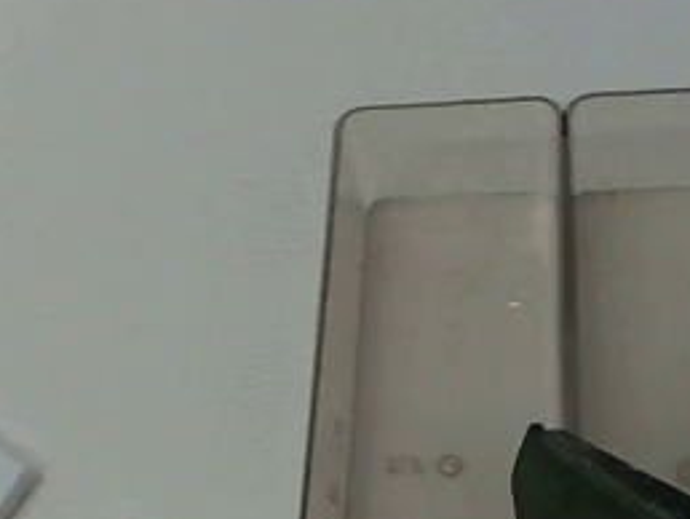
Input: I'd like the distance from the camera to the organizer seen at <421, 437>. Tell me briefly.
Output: That's 15.1 in.
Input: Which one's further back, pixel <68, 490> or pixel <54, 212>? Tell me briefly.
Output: Pixel <54, 212>, by depth.
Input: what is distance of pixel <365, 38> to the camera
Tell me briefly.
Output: Estimated at 18.8 in.
